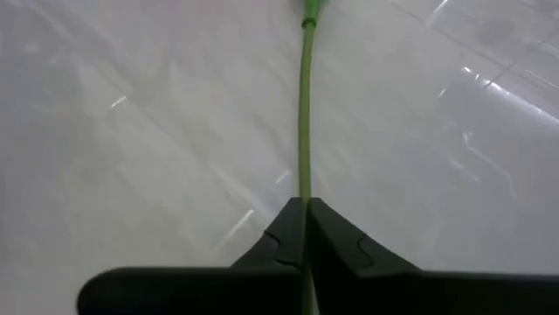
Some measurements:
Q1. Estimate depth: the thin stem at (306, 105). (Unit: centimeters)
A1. 13.9 centimeters

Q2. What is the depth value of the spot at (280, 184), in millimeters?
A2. 120 millimeters

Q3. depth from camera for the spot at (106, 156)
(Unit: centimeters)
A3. 12.1 centimeters

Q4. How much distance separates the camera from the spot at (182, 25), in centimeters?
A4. 15.8 centimeters

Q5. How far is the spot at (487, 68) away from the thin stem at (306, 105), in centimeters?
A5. 10.8 centimeters

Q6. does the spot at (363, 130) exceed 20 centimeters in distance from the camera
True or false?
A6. false

